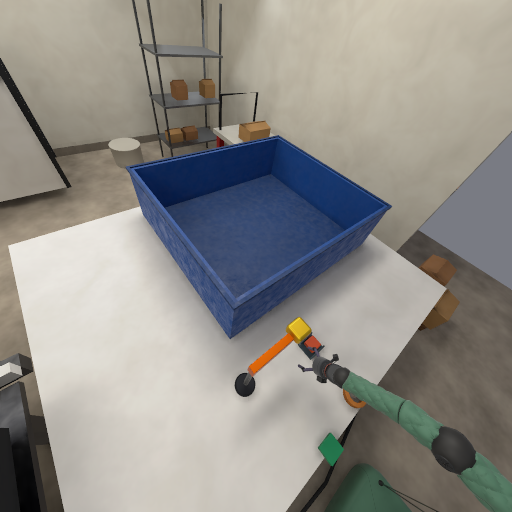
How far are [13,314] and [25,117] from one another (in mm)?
1952

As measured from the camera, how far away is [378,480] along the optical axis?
4.671ft

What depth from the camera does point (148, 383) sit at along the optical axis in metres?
1.10

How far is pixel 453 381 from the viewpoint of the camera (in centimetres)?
209.5

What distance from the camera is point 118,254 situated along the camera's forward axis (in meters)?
1.56

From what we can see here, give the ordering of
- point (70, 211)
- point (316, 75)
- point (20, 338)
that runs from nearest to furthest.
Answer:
point (20, 338) → point (316, 75) → point (70, 211)

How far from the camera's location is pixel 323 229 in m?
2.00

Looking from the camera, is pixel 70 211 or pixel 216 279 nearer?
pixel 216 279

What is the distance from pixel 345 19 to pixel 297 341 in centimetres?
305.4

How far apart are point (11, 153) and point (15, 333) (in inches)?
75.31

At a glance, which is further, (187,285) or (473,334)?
(473,334)

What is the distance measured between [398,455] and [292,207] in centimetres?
218.4

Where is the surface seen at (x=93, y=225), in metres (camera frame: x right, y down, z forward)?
(-1.260, -0.236, 1.700)

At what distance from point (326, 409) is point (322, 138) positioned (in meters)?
2.96

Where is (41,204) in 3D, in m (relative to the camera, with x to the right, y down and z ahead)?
(-2.747, -0.660, 2.810)

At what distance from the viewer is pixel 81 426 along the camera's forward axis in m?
0.97

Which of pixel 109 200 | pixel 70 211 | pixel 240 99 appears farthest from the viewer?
pixel 240 99

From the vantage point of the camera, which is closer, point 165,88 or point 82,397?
point 82,397

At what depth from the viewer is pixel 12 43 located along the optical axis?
2.58m

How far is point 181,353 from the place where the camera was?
47.60 inches

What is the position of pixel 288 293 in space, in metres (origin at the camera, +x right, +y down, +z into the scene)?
(0.216, 0.249, 1.455)

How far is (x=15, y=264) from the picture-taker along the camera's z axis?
55.42 inches

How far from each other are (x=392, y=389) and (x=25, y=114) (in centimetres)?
442.5
